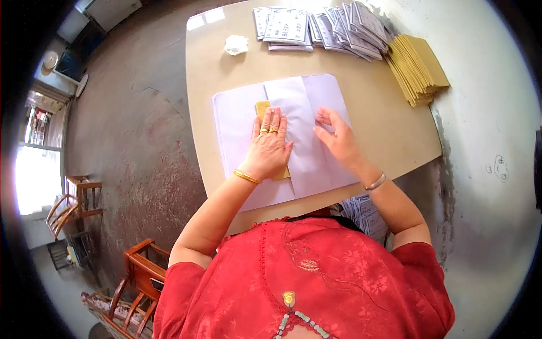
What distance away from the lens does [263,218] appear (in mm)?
397

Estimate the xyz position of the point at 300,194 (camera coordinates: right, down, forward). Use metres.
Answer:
(0.040, 0.052, 0.397)

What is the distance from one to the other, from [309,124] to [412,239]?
13.99 inches

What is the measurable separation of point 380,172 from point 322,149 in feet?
0.486

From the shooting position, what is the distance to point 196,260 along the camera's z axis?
0.263m

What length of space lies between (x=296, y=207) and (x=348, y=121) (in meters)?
0.248

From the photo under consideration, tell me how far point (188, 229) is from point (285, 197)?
0.734 ft

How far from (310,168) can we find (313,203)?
0.085m

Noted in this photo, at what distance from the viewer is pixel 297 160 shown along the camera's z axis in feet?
1.297

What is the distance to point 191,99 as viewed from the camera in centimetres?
39.1

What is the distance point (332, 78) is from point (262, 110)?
0.215 meters

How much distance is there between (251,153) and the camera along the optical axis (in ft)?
1.177

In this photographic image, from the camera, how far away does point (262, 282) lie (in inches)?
7.37

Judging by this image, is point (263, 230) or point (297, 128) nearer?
point (263, 230)

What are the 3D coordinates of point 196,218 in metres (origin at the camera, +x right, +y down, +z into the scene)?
(-0.170, 0.091, 0.303)

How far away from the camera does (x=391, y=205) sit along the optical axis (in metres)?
0.312

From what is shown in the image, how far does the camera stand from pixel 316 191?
0.403m

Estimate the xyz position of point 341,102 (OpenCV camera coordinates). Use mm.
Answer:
(150, -178, 404)

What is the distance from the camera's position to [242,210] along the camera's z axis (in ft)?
1.276
